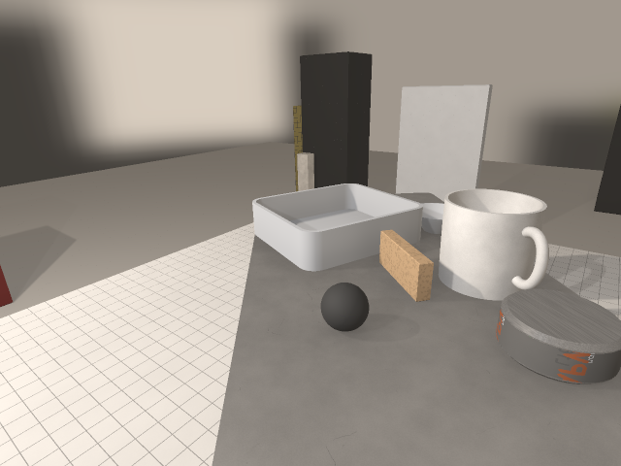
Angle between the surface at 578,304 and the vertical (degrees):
90
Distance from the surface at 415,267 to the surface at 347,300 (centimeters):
9.5
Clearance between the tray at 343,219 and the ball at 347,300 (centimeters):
9.5
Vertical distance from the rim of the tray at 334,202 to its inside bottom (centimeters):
4.4
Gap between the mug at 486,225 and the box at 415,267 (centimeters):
3.1
